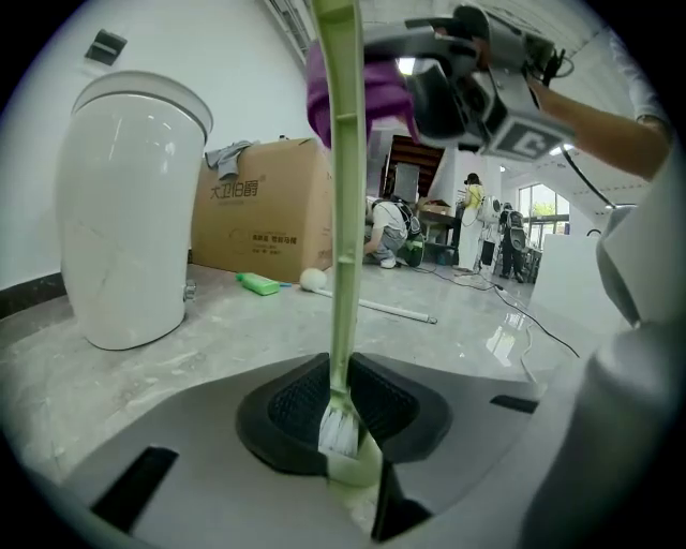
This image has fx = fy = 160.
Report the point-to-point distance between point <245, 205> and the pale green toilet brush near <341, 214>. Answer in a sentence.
The distance is about 76.1cm.

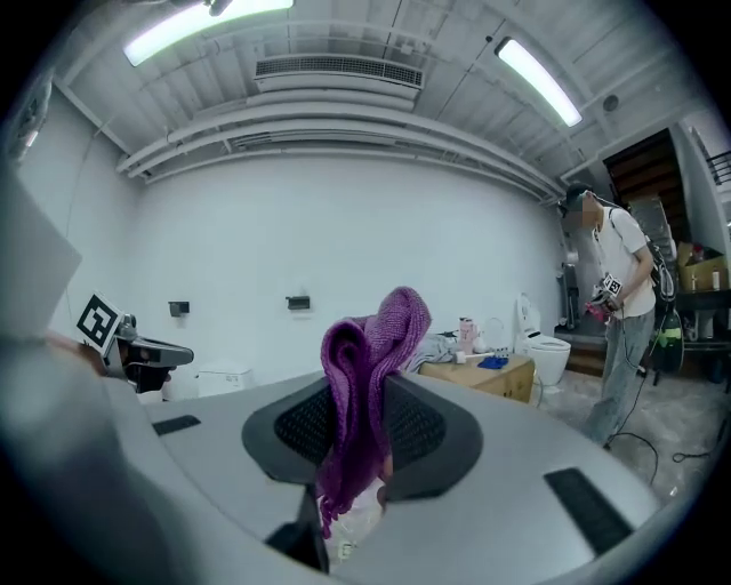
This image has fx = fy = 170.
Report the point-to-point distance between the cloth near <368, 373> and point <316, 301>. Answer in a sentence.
The distance is about 122.8cm.

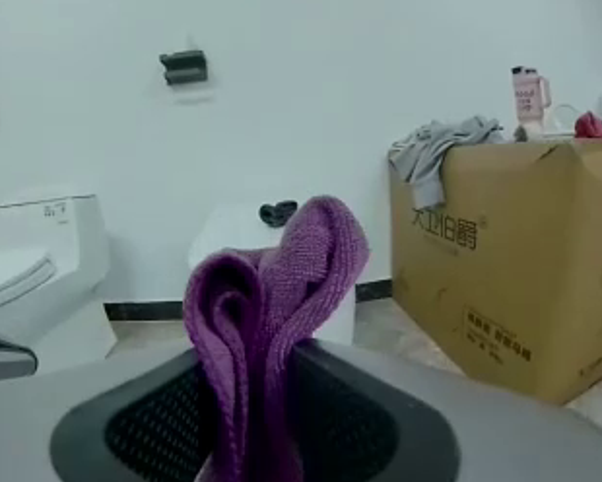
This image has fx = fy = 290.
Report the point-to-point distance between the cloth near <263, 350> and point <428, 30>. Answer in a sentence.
The distance is about 141.9cm.

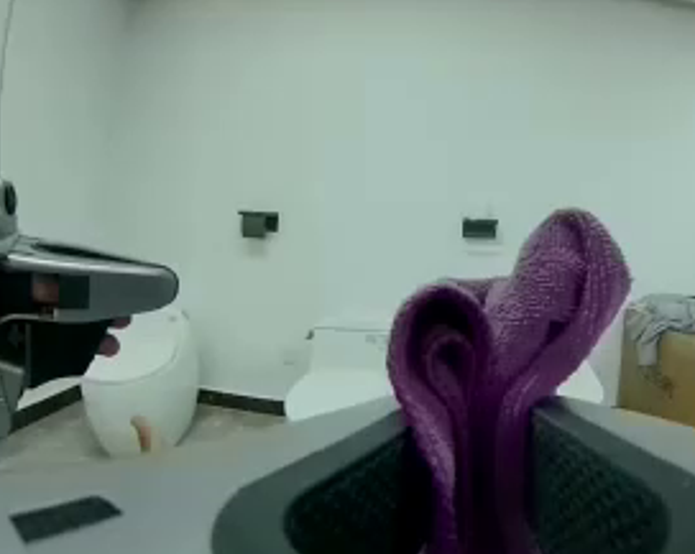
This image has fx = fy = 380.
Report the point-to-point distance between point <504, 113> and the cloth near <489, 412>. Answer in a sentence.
The distance is about 183.8cm.

